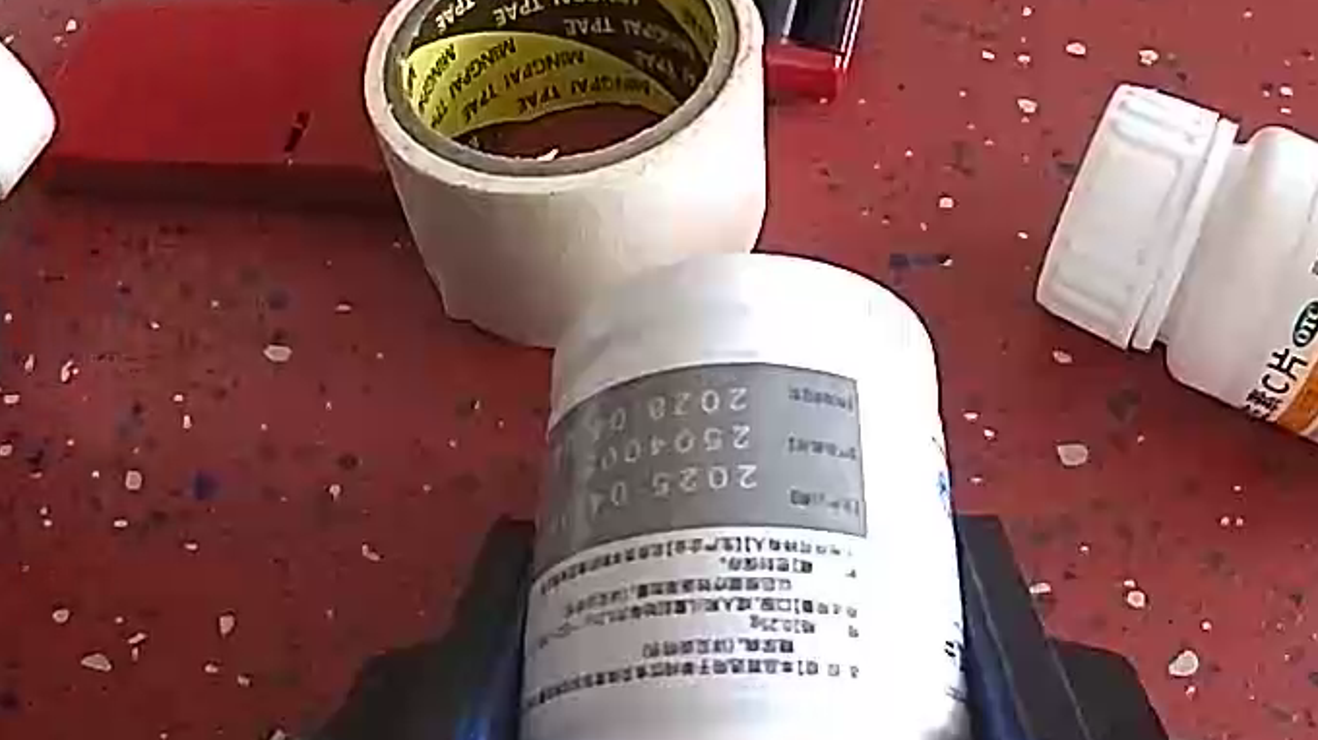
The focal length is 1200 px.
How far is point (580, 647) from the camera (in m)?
0.089
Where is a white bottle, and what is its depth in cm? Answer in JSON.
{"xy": [1311, 289], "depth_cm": 11.5}
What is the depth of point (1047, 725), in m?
0.083
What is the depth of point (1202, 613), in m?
0.123
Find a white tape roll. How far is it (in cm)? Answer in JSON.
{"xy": [557, 18], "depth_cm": 15.5}
